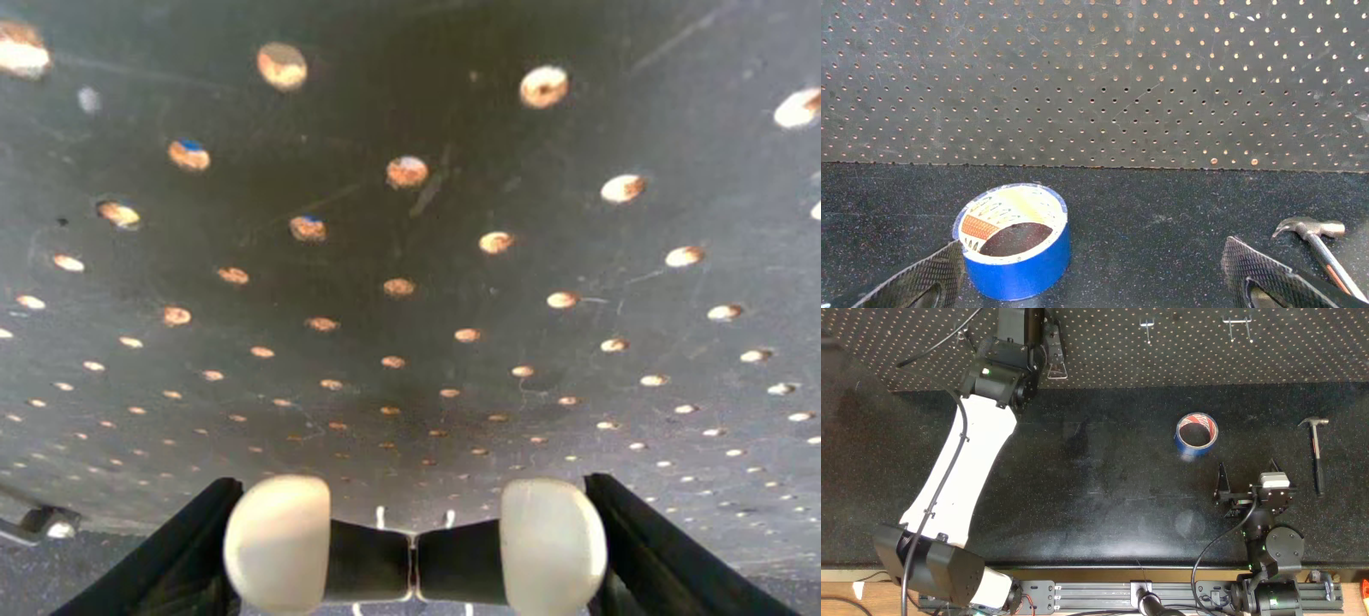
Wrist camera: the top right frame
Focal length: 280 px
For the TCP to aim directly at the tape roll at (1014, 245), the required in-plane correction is 3 in to the left and 5 in down.
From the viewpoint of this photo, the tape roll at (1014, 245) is 11 in away.
